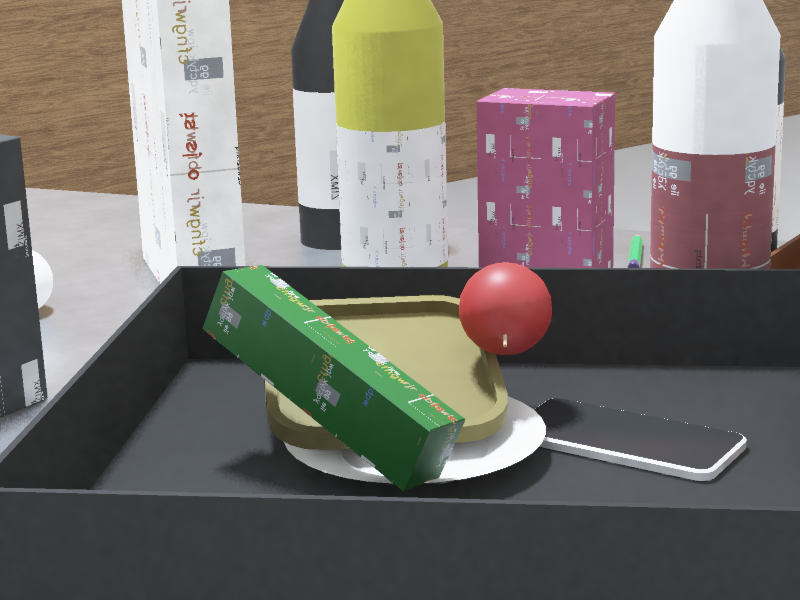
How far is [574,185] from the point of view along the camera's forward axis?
123.6 cm

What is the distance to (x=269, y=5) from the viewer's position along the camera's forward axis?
3.971 m

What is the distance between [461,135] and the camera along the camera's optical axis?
4.445 metres

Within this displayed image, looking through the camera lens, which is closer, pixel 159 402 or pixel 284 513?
pixel 284 513

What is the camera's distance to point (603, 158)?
4.111 ft

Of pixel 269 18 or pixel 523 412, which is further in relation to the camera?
pixel 269 18

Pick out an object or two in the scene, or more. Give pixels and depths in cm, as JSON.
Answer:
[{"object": "phone", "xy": [638, 440], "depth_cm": 94.7}, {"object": "box", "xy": [546, 178], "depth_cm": 124.4}]

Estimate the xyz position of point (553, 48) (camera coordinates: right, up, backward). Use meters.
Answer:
(0.463, 0.759, -4.577)

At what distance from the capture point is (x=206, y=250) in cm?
124.2

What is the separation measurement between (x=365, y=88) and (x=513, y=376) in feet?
0.851

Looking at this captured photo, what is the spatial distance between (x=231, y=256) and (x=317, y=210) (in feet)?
0.652

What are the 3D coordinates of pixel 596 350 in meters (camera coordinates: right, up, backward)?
(0.143, -0.037, -1.103)

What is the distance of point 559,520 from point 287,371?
24.3 cm

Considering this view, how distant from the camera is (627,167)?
4578 millimetres

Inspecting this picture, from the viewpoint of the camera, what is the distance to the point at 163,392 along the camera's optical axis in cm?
107.7

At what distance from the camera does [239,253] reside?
125.1 cm

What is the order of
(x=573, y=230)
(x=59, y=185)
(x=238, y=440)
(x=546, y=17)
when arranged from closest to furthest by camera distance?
(x=238, y=440)
(x=573, y=230)
(x=59, y=185)
(x=546, y=17)

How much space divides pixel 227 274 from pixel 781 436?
1.200 ft
